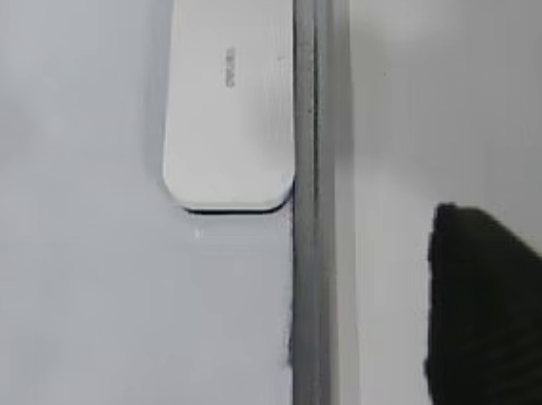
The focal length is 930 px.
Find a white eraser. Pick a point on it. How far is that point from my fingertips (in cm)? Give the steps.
Where the fingertips would meet: at (197, 271), depth ≈ 12.1 cm
White eraser: at (229, 130), depth ≈ 43.9 cm
Forward = object depth - fingertip depth = 43.9 - 12.1 = 31.8 cm
Right of the fingertips ≈ 1.2 cm
Down from the fingertips ≈ 0.0 cm
Straight-line distance = √(forward² + right² + down²) = √(31.8² + 1.2² + 0.0²) = 31.8 cm
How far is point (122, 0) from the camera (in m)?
0.523
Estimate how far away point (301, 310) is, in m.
0.417
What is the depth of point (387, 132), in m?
0.472
